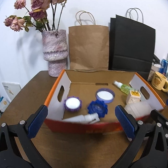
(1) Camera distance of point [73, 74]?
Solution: From the lens, point [73, 74] is about 12.8 inches away.
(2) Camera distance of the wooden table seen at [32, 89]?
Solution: From the lens, the wooden table seen at [32, 89] is about 12.1 inches away.
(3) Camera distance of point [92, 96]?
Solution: From the lens, point [92, 96] is about 11.1 inches away.
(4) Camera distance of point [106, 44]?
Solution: From the lens, point [106, 44] is about 13.5 inches away.
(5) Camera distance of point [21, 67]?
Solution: From the lens, point [21, 67] is about 19.4 inches away.
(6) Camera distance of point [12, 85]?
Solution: From the lens, point [12, 85] is about 23.7 inches away.
